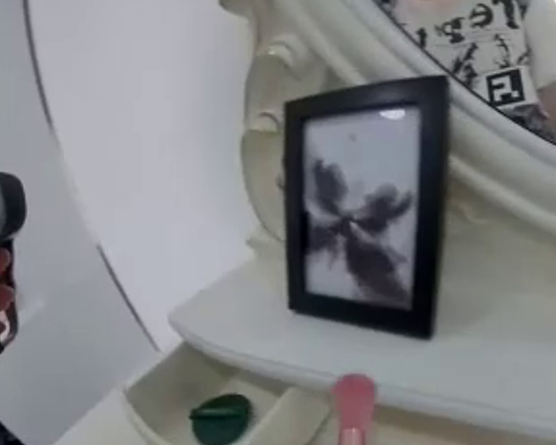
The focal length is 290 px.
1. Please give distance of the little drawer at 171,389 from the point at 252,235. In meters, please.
0.183
